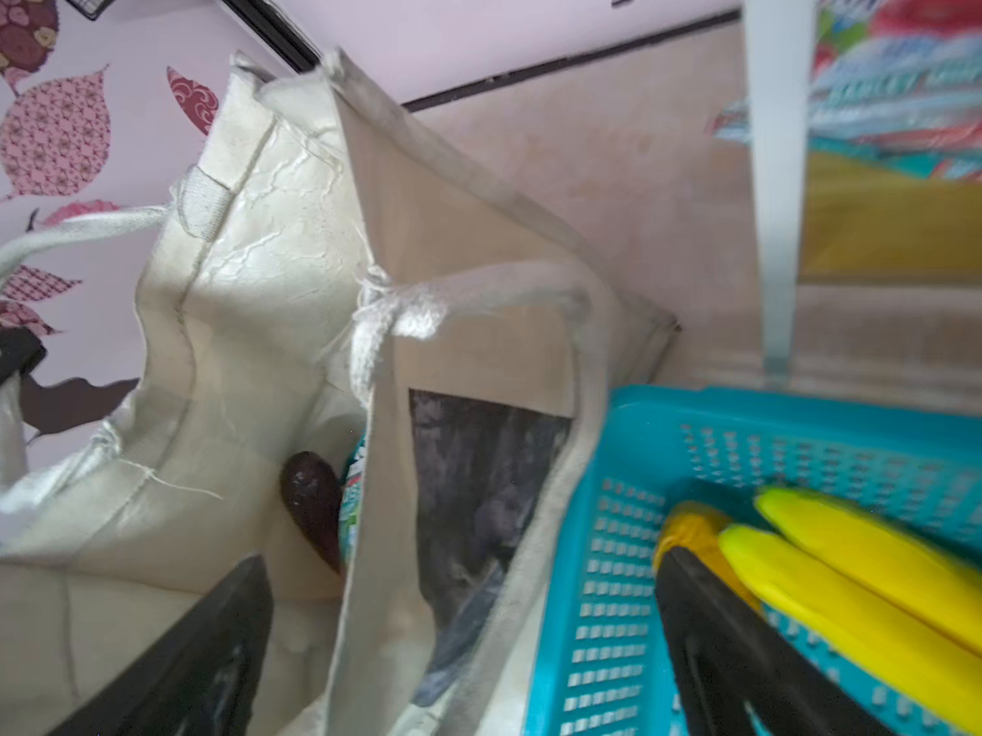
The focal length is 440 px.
Check the wrist cam and decide if the hand goes up or down to aim at the strap at x=413, y=311.
(a) down (b) up
Answer: b
